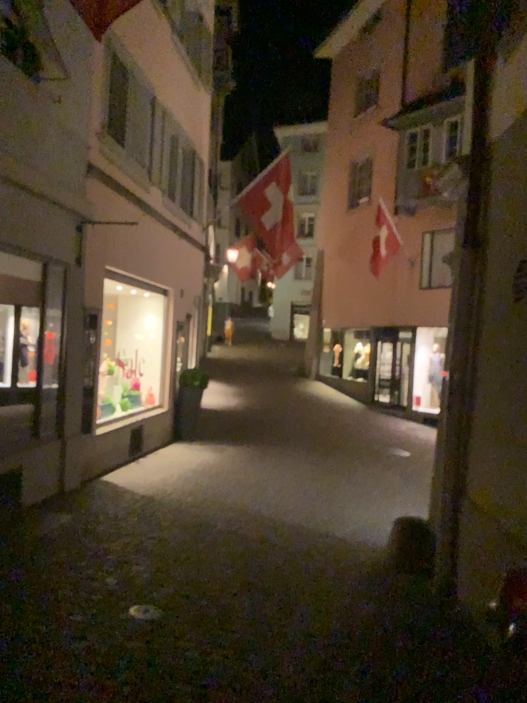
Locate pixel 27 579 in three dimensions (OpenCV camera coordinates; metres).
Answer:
(-1.56, 1.56, 3.81)

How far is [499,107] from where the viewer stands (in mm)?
4176

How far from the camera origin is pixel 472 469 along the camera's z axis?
3.98 m

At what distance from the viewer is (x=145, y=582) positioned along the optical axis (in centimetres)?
401

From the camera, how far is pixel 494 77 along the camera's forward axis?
13.8 feet

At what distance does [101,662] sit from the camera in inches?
114

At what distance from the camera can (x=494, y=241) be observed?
13.8 ft

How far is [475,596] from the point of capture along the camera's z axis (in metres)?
3.55

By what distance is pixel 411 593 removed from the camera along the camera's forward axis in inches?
162

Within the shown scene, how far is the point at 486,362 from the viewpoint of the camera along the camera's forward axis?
4.15 meters

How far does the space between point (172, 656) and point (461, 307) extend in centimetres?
310

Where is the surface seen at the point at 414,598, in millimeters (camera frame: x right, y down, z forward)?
(1064, 1782, 4023)

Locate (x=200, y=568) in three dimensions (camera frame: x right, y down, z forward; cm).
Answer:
(-48, 173, 443)

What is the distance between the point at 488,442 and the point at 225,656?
87.0 inches
